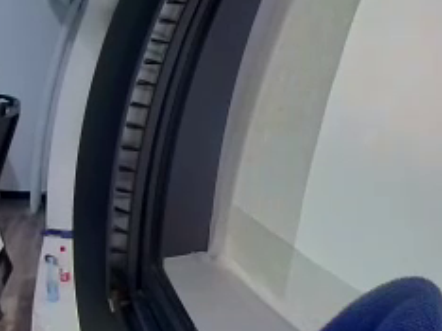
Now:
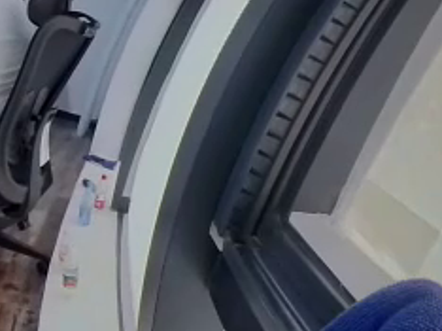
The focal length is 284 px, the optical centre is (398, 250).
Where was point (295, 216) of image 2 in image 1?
[168, 261]
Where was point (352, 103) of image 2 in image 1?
[188, 134]
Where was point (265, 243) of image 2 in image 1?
[149, 295]
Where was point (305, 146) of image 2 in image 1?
[155, 186]
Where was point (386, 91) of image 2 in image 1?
[224, 110]
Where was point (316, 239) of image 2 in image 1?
[188, 280]
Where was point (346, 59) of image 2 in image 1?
[170, 92]
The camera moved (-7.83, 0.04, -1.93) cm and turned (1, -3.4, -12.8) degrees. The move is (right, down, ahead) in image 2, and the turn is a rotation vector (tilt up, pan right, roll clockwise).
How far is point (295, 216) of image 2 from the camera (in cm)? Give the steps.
Same point in image 1: (168, 261)
Lens distortion: too large to triangulate
Estimated depth ≈ 20.4 cm
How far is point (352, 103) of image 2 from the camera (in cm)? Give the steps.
Same point in image 1: (188, 134)
Lens distortion: too large to triangulate
Estimated depth ≈ 18.6 cm
